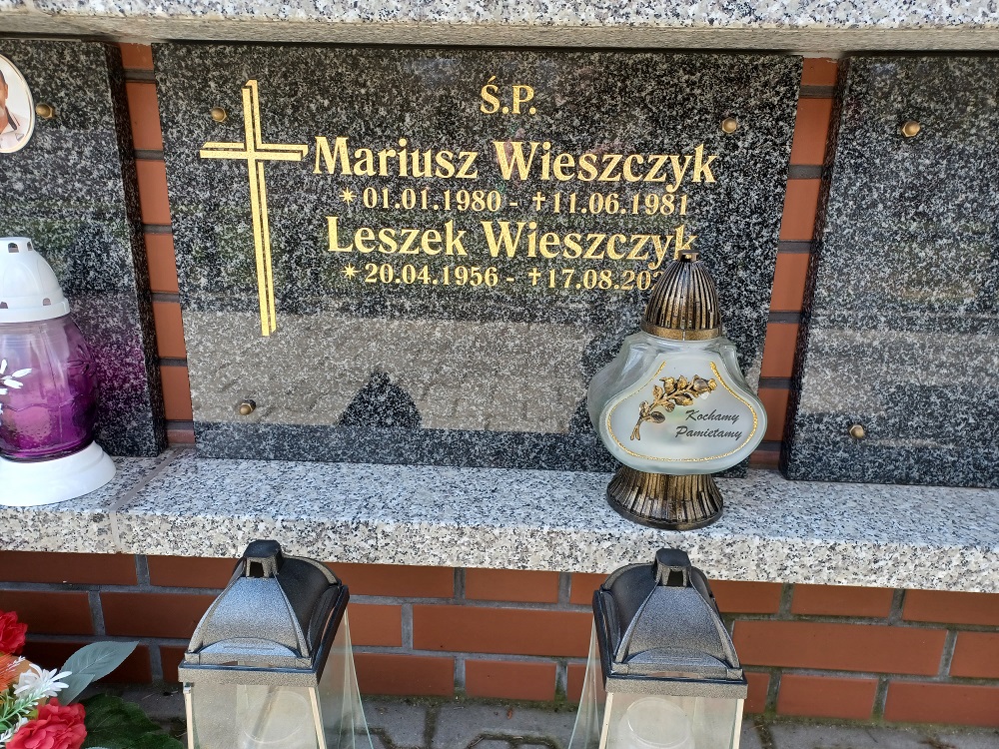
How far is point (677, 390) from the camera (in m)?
0.634
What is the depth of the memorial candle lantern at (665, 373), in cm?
69.0
